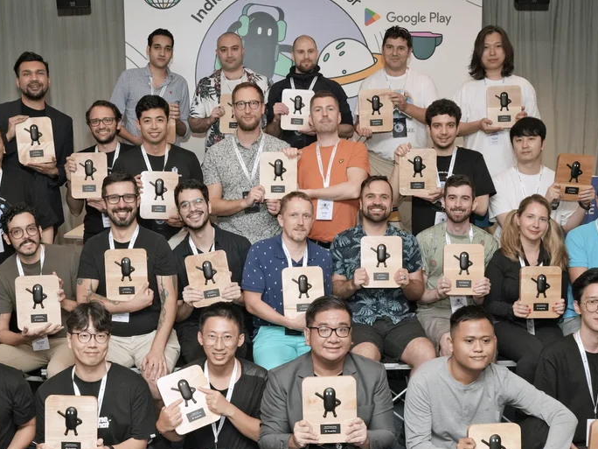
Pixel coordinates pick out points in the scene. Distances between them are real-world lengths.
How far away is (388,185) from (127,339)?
5.28ft

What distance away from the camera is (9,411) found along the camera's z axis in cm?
339

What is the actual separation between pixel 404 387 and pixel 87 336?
7.18ft

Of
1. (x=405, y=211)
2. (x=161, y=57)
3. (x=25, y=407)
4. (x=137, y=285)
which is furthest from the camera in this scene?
(x=405, y=211)

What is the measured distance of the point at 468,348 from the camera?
336 cm

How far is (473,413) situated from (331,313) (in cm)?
73

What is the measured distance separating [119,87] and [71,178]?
1222 millimetres

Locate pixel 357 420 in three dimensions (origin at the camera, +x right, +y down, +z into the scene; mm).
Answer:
(228, 773, 3252)

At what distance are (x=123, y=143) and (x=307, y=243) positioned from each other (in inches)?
70.2

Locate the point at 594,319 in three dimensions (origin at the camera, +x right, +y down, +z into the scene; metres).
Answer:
(1.30, 0.42, 3.70)

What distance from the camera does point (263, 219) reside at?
4.92 meters

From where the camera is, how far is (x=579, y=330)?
13.1 ft

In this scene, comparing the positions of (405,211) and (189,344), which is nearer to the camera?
(189,344)

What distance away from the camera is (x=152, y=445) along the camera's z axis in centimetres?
380

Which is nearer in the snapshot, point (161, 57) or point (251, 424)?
point (251, 424)

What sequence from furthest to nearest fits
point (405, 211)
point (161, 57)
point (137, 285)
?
point (405, 211), point (161, 57), point (137, 285)

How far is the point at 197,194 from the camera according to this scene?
439cm

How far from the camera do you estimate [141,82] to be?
5873mm

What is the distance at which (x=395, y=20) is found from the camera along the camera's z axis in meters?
6.66

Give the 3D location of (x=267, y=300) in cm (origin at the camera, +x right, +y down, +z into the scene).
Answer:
(-16, 40, 430)

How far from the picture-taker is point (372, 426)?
11.2ft

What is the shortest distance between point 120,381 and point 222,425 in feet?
1.64
